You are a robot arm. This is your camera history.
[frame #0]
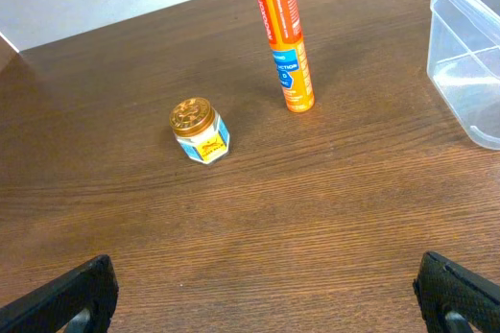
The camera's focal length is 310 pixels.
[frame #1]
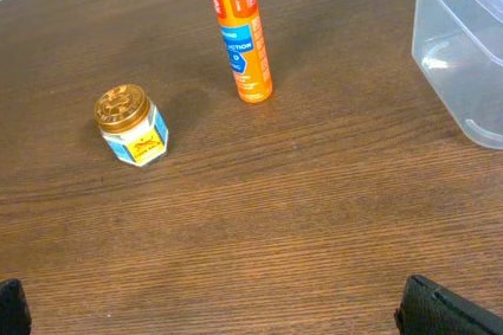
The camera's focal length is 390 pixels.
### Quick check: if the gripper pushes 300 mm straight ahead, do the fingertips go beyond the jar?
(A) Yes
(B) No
A

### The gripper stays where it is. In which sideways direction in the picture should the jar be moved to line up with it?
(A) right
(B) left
A

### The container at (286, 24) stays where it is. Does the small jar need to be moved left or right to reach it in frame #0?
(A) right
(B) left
A

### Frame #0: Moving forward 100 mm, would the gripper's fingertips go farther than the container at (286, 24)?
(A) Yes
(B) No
B

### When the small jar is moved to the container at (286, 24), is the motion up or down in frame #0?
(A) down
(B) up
B

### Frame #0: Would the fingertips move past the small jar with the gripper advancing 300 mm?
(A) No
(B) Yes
B

